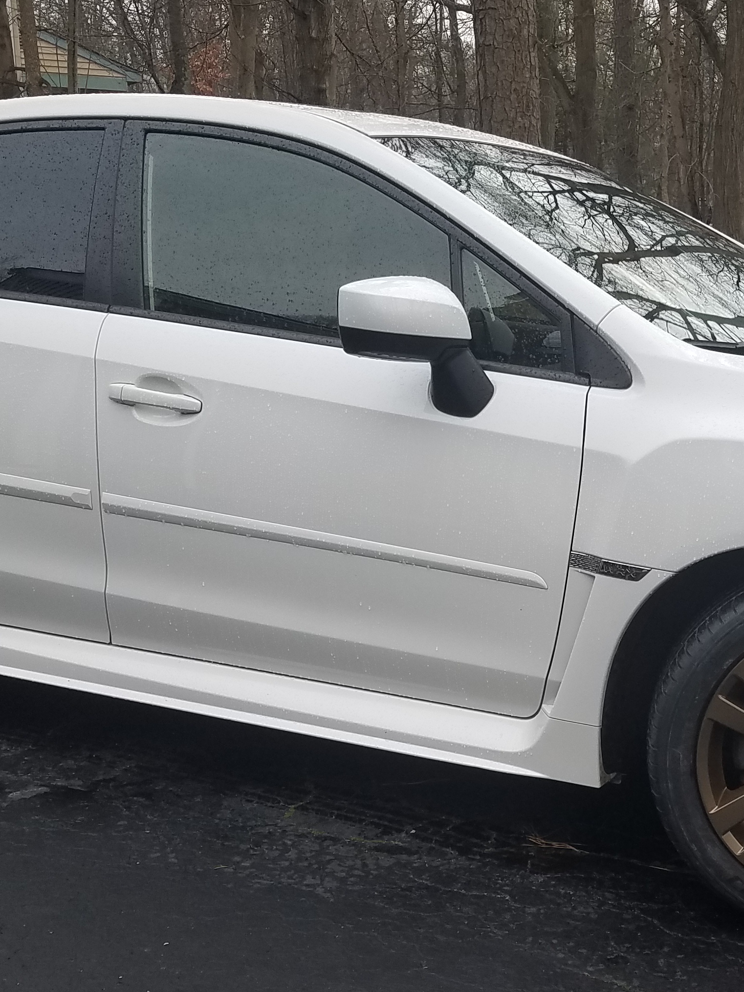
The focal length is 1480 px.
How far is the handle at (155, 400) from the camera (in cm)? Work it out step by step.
Opposite edges: (108, 390), (202, 407)
Actual size ≈ 19.0 cm
Size in the image = √((202 - 108)² + (407 - 390)²) = 96 px
Distance from the camera = focal length × actual size / size in the image = 1480 × 19.0 / 96 = 292.9 cm
